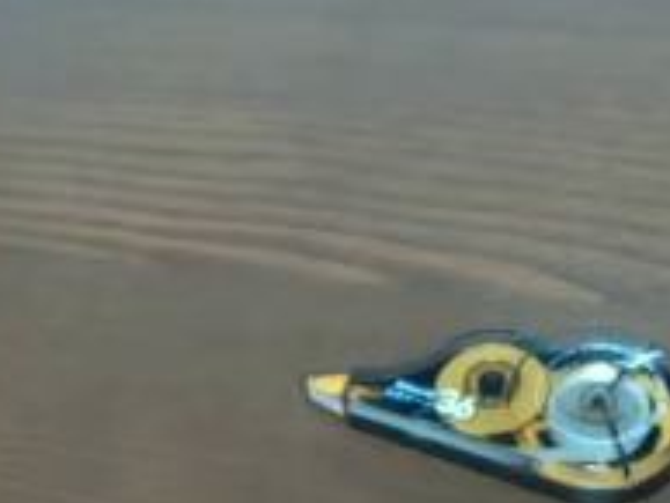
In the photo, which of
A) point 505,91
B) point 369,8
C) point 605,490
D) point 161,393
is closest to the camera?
point 605,490

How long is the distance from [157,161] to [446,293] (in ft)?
0.396

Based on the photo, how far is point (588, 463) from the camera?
26.4cm

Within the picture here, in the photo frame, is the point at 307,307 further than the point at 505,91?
No

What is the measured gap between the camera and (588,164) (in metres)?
0.361

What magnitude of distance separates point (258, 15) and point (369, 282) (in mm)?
165

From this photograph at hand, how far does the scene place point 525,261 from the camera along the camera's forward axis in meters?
0.331

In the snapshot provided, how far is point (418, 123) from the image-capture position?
0.390 meters

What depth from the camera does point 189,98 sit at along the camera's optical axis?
0.421 metres

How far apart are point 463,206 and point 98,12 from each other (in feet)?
0.648

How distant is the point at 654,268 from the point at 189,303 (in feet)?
0.447

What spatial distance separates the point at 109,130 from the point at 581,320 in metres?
0.189

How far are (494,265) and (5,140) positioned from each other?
185 millimetres

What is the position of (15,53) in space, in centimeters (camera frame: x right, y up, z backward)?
(-12.0, 7.6, -46.0)

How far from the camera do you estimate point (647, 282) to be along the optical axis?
1.042 ft

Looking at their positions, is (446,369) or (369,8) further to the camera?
(369,8)

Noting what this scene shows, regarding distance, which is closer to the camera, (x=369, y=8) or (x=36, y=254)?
(x=36, y=254)

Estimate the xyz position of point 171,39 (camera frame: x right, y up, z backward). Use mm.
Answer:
(-60, 81, -453)

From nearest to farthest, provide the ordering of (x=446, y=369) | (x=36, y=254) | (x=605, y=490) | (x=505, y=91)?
(x=605, y=490) → (x=446, y=369) → (x=36, y=254) → (x=505, y=91)

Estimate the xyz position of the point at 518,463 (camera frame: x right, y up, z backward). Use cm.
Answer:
(4.5, -5.1, -26.8)

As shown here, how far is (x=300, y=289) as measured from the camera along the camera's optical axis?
0.337 metres

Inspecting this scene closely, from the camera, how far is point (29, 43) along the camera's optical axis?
1.526 feet

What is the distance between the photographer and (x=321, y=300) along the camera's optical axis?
33.3 cm
